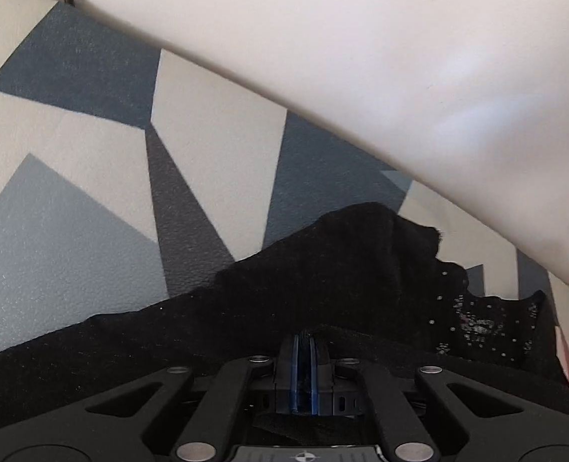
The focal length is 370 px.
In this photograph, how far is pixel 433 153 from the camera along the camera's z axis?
268 mm

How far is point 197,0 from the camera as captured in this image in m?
0.19

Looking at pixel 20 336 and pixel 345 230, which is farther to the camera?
pixel 345 230

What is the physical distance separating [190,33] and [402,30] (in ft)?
0.43

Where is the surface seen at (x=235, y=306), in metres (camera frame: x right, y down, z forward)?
(-0.023, 0.035, 0.170)

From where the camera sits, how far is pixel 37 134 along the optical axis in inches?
6.31

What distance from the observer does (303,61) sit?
0.730 feet

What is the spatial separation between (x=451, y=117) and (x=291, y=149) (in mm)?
116

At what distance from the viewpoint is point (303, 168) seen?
0.759ft

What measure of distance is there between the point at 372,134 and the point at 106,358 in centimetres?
22.6

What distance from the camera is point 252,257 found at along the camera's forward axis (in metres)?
0.19

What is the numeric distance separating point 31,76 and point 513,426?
257 mm

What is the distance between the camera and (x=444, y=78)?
0.21m

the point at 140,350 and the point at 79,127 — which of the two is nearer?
the point at 140,350

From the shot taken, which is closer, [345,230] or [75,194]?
[75,194]

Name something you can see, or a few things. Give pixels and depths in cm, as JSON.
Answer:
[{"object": "black garment", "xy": [352, 266], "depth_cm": 20.0}, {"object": "white wall", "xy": [402, 50], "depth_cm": 20.2}]

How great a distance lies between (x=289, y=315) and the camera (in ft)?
0.58

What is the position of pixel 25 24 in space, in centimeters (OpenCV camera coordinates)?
(-16.5, -13.4, 16.6)
